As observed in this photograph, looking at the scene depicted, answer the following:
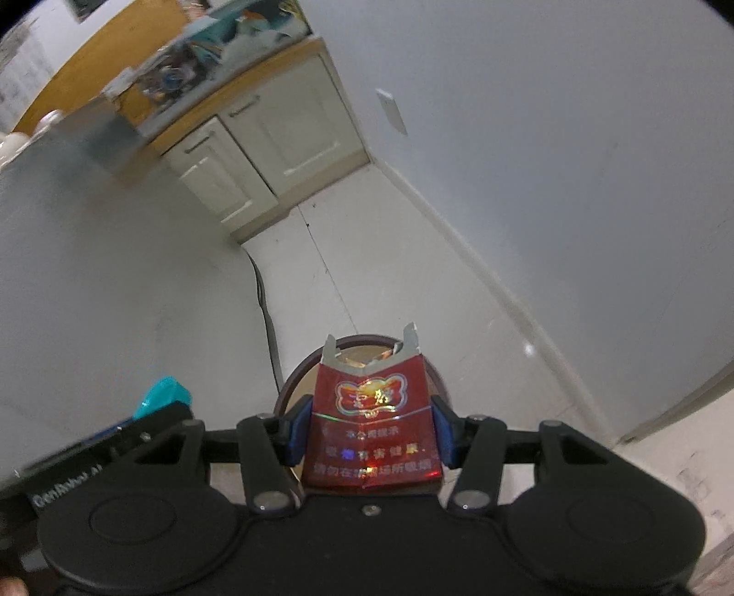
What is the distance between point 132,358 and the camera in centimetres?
39.1

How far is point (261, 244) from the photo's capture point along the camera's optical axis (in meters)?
1.106

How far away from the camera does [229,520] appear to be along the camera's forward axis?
0.047 meters

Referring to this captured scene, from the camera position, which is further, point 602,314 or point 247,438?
point 602,314

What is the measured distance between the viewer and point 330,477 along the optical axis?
0.102m

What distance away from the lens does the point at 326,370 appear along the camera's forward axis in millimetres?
143

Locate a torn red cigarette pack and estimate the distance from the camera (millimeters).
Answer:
(373,422), 120 millimeters

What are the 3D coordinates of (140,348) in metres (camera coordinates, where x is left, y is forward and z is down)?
(0.345, 0.416, 0.044)

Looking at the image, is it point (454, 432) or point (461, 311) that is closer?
point (454, 432)

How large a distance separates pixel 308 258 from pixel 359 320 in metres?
0.296

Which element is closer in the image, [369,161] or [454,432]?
[454,432]

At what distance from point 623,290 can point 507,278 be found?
328 mm

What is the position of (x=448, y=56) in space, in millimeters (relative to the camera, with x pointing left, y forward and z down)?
(-93, 328, -328)

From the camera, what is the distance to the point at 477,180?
49.7 centimetres

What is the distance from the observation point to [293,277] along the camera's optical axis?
37.85 inches

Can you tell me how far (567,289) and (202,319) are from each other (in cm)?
64.3

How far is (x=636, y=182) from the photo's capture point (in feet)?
0.642

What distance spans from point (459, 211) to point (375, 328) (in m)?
0.323
